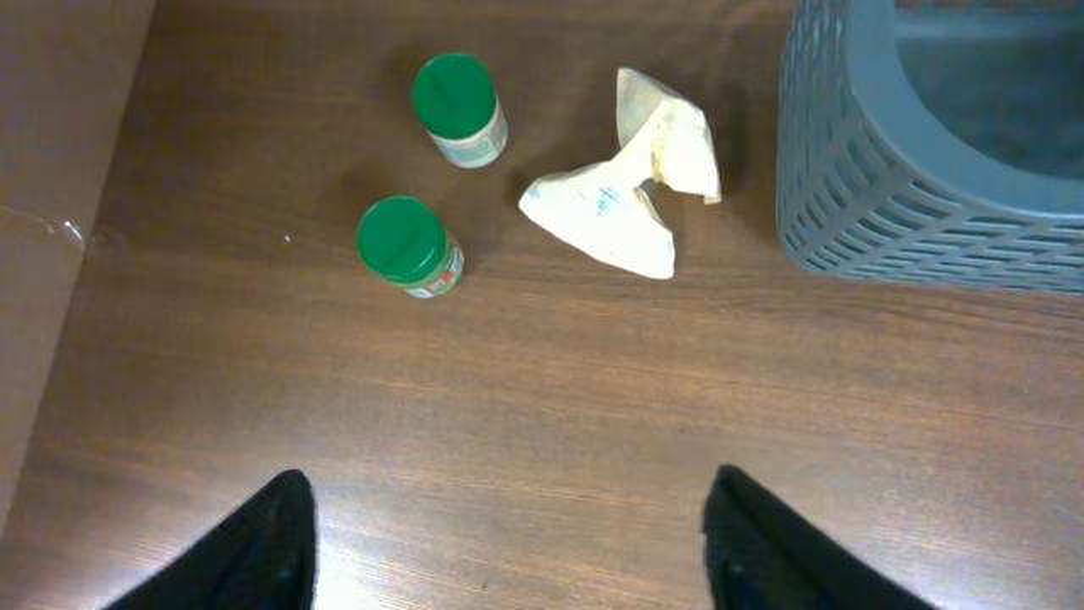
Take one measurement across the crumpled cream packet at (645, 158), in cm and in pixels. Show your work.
True size ≈ 14.3 cm
Edges: (585, 254), (683, 99)
Size in the image = √((683 − 585)² + (254 − 99)²) = 183 px
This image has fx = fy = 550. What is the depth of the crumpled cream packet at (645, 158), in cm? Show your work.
Depth = focal length × true size / size in the image = 550 × 14.3 / 183 = 43.0 cm
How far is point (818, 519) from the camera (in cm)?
42.7
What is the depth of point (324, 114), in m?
0.552
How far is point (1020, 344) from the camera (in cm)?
43.2
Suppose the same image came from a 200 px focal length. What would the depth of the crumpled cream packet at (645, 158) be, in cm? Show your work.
Depth = focal length × true size / size in the image = 200 × 14.3 / 183 = 15.6 cm
